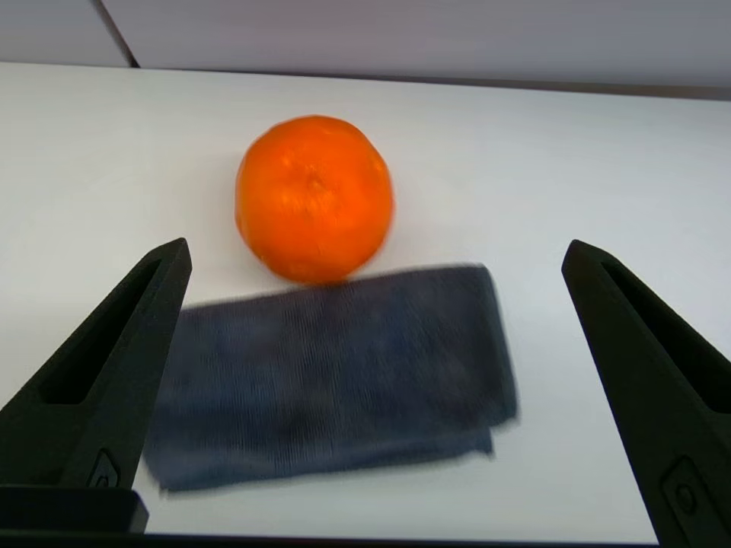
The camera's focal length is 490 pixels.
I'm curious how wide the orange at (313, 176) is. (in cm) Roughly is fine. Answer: 7
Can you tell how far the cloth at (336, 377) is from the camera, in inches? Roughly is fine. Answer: 10
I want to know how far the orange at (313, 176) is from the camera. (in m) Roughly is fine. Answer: 0.21
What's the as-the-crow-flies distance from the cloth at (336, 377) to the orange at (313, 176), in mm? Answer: 100
